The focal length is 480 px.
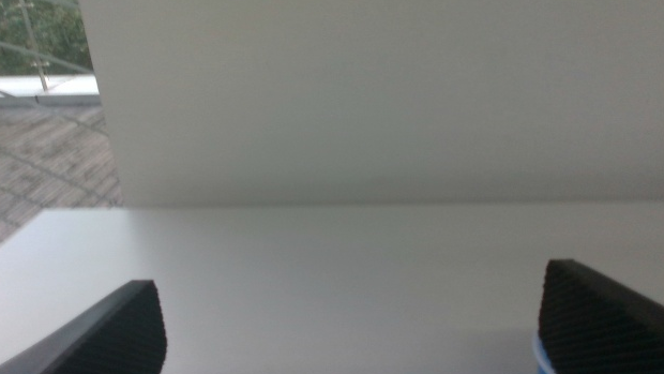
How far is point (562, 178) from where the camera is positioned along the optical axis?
61.4cm

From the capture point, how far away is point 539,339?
99mm

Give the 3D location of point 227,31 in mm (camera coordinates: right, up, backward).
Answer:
(-118, 175, -551)

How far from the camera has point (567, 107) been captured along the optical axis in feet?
1.891

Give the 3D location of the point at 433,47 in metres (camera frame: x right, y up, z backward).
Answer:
(0.115, 0.159, -0.553)

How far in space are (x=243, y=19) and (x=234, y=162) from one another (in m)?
0.173

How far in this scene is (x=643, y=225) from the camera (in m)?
0.533

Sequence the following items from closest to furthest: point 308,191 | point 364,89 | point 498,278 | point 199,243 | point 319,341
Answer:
1. point 319,341
2. point 498,278
3. point 199,243
4. point 364,89
5. point 308,191

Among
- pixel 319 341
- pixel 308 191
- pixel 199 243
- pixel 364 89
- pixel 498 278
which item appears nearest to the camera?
pixel 319 341

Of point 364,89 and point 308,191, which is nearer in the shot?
point 364,89

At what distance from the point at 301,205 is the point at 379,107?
0.164 m

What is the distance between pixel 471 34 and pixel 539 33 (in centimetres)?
7.4

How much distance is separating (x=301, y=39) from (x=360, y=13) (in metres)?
0.072

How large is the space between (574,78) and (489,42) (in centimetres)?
11.0

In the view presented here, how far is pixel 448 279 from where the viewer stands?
0.447m

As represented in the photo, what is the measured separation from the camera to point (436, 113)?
22.99 inches

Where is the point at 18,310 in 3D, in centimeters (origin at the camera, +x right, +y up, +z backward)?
(-27.3, -10.8, -42.5)

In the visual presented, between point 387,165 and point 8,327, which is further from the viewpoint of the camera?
point 387,165

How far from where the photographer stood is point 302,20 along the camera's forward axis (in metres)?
0.544

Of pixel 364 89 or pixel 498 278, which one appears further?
pixel 364 89

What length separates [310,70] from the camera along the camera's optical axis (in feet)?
1.859

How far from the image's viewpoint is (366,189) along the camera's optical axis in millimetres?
628

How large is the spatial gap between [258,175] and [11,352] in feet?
1.061
